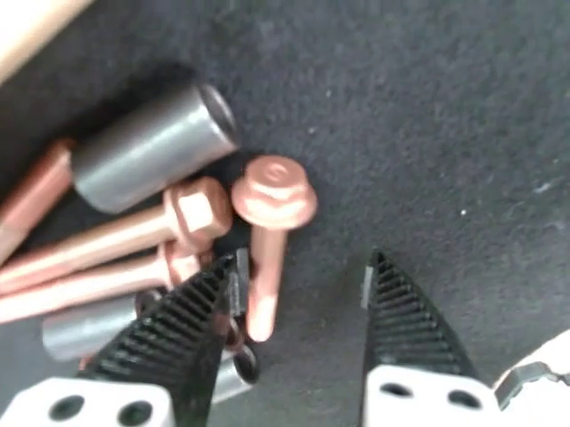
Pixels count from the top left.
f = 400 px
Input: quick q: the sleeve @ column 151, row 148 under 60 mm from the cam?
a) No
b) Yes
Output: a)
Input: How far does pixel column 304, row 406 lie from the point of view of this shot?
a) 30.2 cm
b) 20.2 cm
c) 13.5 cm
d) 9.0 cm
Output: b)
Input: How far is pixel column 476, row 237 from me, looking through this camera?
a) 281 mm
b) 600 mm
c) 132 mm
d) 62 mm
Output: c)
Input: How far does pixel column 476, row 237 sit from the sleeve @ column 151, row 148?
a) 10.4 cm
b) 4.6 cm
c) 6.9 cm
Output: a)
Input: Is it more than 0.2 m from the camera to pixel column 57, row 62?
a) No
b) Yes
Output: a)
